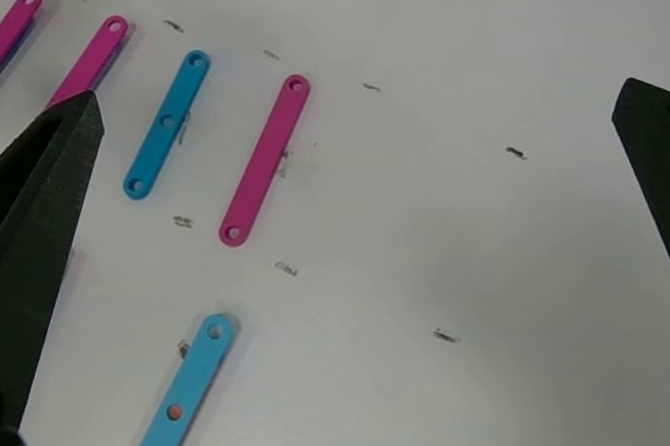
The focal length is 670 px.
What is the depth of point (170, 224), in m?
0.445
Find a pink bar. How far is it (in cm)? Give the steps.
Location: (258, 174)
Edges: (227, 245), (301, 76)
Span in pixels = sqrt((301 - 227)**2 + (245 - 76)**2) = 184 px
Real span ~ 12.9 cm
Depth = focal length * real span / span in pixels = 670 * 12.9 / 184 = 47.0 cm
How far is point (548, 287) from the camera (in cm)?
39.8
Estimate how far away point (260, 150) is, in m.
0.452
